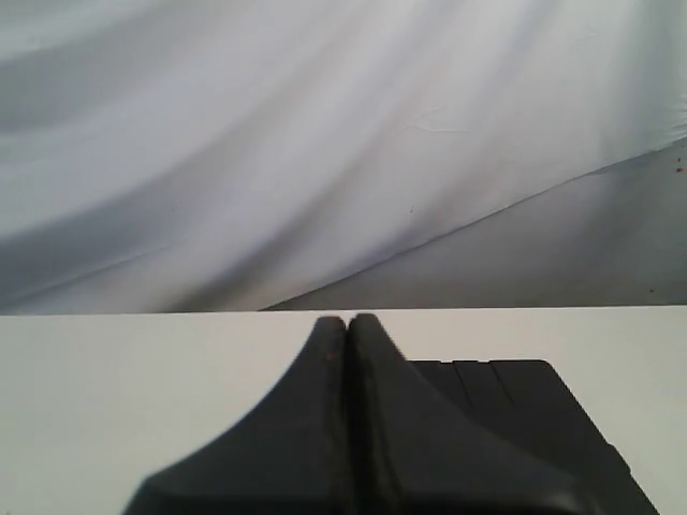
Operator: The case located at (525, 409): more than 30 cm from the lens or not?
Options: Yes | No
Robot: Yes
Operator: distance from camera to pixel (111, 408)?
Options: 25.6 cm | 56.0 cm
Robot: 56.0 cm
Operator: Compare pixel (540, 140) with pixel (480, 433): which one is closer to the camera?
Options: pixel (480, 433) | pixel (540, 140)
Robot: pixel (480, 433)
